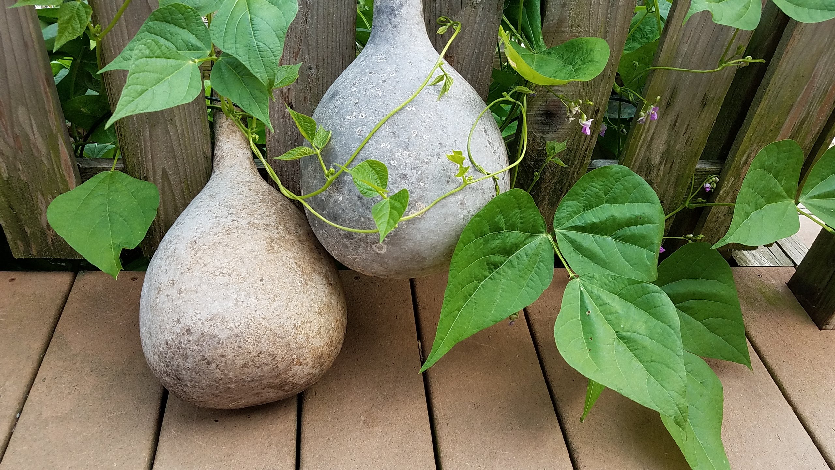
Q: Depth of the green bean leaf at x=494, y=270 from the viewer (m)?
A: 0.727 metres.
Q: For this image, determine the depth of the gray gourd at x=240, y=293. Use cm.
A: 71.8 centimetres.
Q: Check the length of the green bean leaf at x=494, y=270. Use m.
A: 0.190 metres.
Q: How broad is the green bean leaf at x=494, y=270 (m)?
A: 0.091 metres.
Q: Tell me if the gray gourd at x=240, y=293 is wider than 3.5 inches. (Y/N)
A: Y.
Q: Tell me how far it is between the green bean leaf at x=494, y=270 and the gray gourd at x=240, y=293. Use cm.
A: 24.2 centimetres.
